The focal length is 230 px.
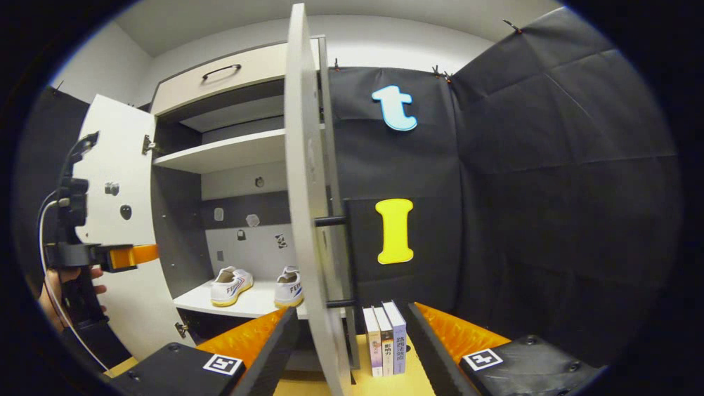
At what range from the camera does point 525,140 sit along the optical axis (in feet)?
2.00

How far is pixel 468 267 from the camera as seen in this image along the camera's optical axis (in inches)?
36.33

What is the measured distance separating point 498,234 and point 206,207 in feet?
3.74

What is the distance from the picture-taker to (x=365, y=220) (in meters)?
0.98

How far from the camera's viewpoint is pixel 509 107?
0.65 metres

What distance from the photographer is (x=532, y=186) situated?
599 millimetres

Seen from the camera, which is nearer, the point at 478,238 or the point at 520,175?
the point at 520,175

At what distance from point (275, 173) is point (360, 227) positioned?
1.498ft

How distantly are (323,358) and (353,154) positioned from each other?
90.5 cm

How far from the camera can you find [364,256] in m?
0.97

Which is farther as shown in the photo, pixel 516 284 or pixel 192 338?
pixel 516 284

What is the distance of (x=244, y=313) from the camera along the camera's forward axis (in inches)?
16.65

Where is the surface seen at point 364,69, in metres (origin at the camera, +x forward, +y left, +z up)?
(1.044, -0.070, 0.799)

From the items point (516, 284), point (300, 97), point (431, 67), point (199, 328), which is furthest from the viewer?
point (431, 67)

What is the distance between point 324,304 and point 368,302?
0.91 metres

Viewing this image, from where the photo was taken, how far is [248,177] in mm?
719

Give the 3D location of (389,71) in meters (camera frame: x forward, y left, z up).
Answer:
(1.055, -0.210, 0.798)

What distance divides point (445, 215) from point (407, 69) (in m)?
0.95

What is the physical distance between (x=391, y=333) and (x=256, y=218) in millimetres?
589

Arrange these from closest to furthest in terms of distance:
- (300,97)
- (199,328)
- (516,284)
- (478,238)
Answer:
(300,97)
(199,328)
(516,284)
(478,238)

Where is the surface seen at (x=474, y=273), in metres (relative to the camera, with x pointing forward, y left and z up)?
(0.891, -0.578, -0.394)

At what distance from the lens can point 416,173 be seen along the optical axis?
99.9cm
